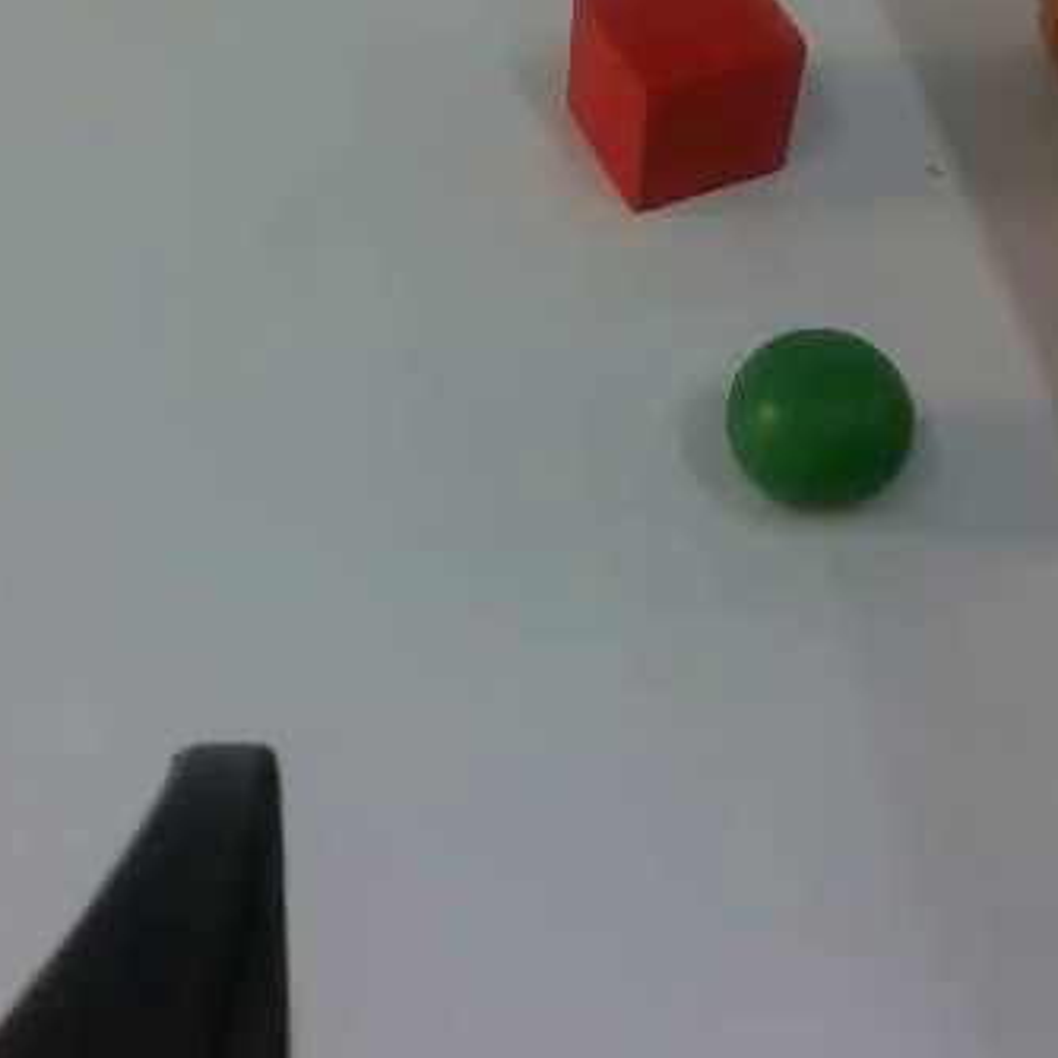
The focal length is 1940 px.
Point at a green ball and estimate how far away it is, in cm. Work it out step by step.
Pixel: (818, 413)
Endpoints: (726, 421), (913, 421)
Size in the image = 913 − 726 = 187 px
Physical size ≈ 4.3 cm
Distance from the camera = focal length × physical size ÷ size in the image = 1940 × 4.3 ÷ 187 = 44.6 cm
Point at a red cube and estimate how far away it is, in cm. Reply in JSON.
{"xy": [685, 71], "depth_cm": 51.3}
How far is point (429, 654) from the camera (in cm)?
45.5
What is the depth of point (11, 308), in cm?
53.3
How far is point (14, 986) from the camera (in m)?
0.084
